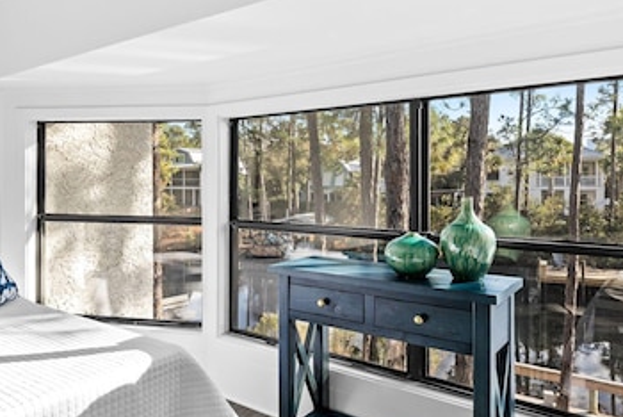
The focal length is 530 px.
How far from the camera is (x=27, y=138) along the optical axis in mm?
3461

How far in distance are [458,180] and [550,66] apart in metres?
0.63

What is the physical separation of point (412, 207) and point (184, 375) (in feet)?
4.21

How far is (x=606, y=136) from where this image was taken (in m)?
2.07

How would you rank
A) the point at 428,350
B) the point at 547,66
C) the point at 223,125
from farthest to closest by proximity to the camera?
1. the point at 223,125
2. the point at 428,350
3. the point at 547,66

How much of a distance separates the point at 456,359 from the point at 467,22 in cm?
149

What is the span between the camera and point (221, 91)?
322 cm

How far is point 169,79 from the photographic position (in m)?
3.12

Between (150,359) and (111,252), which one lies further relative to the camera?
(111,252)

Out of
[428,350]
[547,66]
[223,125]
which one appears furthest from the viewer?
[223,125]

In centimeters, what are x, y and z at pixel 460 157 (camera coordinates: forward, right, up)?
(244, 69, 24)

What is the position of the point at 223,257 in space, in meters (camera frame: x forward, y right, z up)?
(3.33, -0.55, -0.30)

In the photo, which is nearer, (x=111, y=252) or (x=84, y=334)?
(x=84, y=334)

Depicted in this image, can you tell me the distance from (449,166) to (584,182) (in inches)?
22.8

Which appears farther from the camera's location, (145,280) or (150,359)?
(145,280)

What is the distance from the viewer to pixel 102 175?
3562 mm

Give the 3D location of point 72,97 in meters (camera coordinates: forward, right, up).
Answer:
(3.41, -1.56, 0.73)

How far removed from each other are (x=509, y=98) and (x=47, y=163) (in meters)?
2.97

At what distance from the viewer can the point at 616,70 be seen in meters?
1.94

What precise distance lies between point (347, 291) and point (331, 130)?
1.00 m

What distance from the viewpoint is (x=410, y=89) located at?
2.47m

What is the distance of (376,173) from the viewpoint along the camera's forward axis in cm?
270

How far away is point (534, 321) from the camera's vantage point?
2259mm
